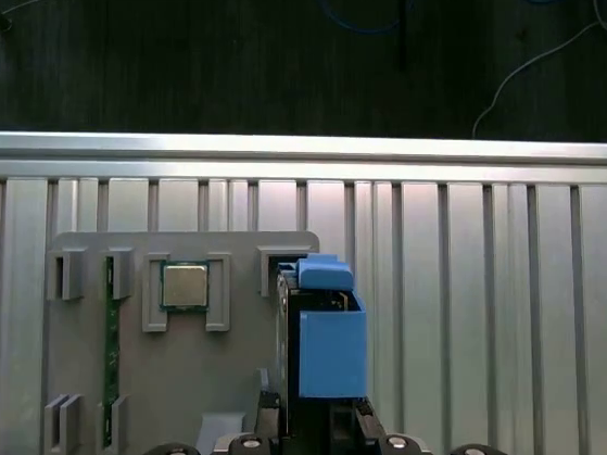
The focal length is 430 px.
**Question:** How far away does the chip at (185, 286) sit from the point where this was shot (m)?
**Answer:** about 0.316 m

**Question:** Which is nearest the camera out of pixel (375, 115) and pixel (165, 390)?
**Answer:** pixel (165, 390)

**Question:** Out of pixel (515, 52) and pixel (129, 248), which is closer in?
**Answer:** pixel (129, 248)

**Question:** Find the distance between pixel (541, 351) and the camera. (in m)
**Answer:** about 0.366 m

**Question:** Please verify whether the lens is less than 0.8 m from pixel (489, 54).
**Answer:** no

